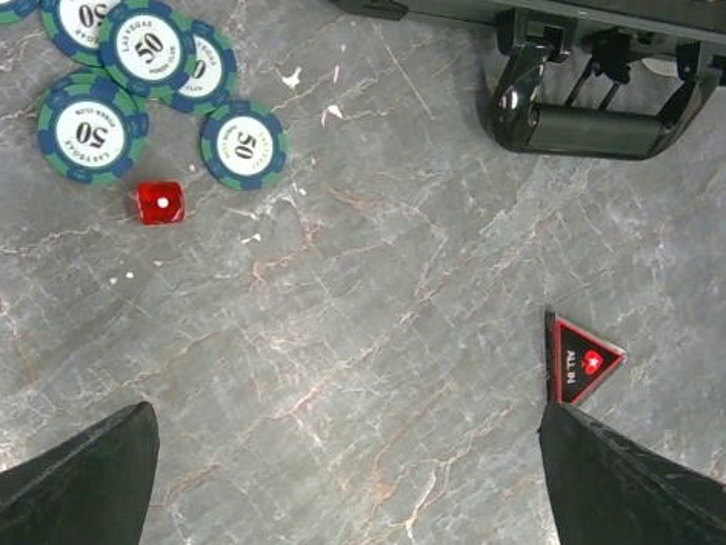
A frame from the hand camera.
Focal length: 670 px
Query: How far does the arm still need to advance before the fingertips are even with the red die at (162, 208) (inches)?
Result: 5.5
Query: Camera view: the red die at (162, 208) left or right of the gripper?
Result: left
